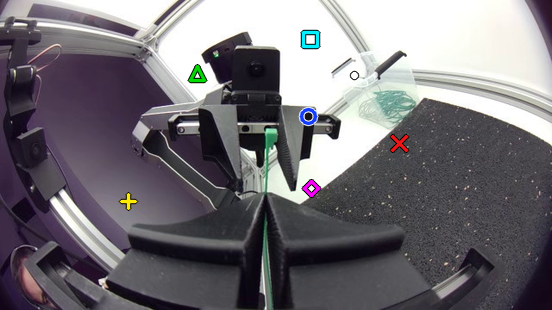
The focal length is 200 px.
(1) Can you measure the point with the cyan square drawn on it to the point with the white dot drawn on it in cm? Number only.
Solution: 24.3
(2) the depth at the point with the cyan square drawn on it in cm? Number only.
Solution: 71.5
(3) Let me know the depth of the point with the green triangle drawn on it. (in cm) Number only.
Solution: 73.6
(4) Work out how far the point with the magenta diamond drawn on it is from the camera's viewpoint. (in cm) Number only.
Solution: 53.5
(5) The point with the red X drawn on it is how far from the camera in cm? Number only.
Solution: 39.1
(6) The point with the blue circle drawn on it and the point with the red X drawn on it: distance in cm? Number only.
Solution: 36.1
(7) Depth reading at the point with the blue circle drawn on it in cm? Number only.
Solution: 16.4
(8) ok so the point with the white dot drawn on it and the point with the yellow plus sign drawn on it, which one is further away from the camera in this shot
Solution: point with the yellow plus sign drawn on it
